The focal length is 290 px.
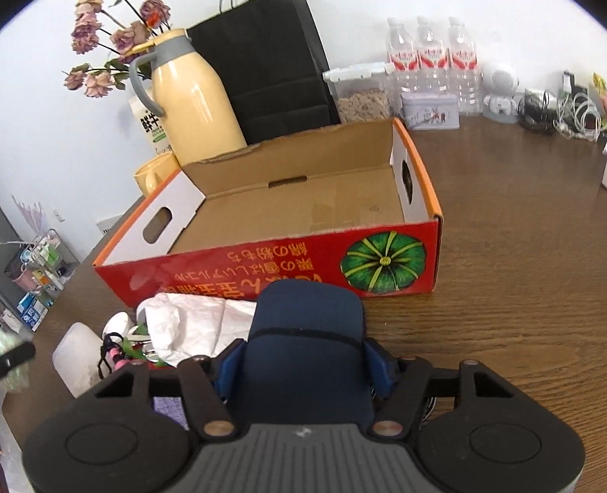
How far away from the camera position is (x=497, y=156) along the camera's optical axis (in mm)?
345

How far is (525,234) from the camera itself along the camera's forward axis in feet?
0.723

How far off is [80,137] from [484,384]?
1299 mm

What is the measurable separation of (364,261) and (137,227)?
0.279 meters

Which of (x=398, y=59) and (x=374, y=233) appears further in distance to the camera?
(x=398, y=59)

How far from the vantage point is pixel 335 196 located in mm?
348

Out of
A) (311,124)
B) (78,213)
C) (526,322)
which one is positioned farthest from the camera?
(78,213)

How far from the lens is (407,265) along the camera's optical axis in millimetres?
189

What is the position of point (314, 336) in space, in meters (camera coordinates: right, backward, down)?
(0.004, -0.116, 0.037)

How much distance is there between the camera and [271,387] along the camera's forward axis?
0.099 metres

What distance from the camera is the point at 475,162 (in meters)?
0.342

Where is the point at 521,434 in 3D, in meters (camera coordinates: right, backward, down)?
(0.049, -0.039, 0.040)

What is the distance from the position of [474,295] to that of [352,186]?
8.34 inches

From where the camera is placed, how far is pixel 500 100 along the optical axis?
1.437ft

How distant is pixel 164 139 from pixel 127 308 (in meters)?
0.444

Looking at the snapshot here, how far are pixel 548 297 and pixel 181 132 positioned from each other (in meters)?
0.565

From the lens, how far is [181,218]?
39.1cm

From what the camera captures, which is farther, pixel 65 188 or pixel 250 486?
pixel 65 188

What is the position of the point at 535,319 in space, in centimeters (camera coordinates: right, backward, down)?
(17.3, -15.7, 4.9)

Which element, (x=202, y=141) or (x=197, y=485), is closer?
(x=197, y=485)

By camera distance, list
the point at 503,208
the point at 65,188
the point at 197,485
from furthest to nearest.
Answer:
the point at 65,188
the point at 503,208
the point at 197,485

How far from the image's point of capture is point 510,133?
404mm

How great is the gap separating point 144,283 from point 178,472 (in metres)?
0.250
